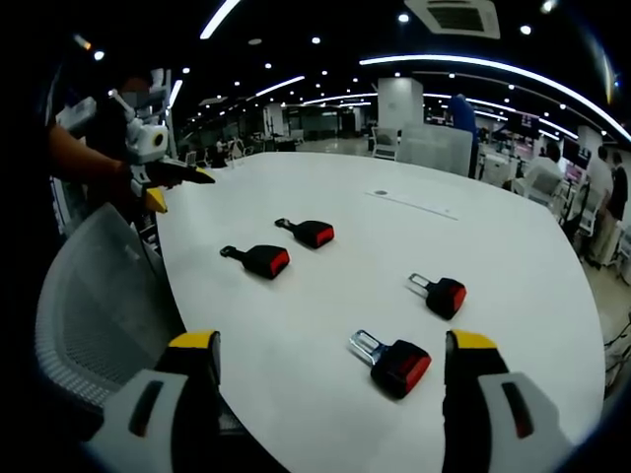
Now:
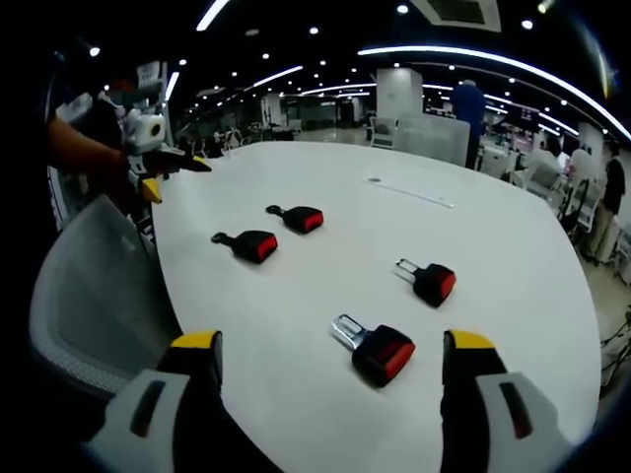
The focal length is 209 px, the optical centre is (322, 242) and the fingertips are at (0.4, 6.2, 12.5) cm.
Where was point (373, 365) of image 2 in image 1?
[392, 378]
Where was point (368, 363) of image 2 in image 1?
[387, 377]
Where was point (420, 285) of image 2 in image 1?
[433, 299]
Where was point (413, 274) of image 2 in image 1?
[425, 288]
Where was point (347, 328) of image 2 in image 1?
[365, 344]
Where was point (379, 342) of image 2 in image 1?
[397, 356]
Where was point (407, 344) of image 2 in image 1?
[424, 357]
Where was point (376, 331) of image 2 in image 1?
[393, 346]
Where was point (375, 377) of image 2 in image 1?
[394, 390]
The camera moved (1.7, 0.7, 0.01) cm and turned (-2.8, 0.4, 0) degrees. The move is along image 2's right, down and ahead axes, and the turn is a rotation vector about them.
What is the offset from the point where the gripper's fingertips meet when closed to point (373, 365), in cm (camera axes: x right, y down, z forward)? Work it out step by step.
Same point in image 1: (392, 378)
Lens distortion: too large to triangulate
Depth by eye ~ 15.1 cm
Right of the camera ~ 4.3 cm
Down from the camera ~ 10.4 cm
From the fingertips = (right, down, depth) - fingertips = (4.3, 10.4, 15.1) - (0.4, 6.2, 12.5) = (3.9, 4.2, 2.6) cm
Would closing now pinch that exact spot? no
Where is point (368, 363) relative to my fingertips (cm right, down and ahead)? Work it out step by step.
Same point in image 1: (387, 377)
Lens distortion: too large to triangulate
Depth by eye ~ 15.5 cm
Right of the camera ~ 3.9 cm
Down from the camera ~ 10.4 cm
From the fingertips = (right, down, depth) - fingertips = (3.9, 10.4, 15.5) - (0.4, 6.2, 12.5) = (3.5, 4.2, 3.0) cm
Would closing now pinch that exact spot? no
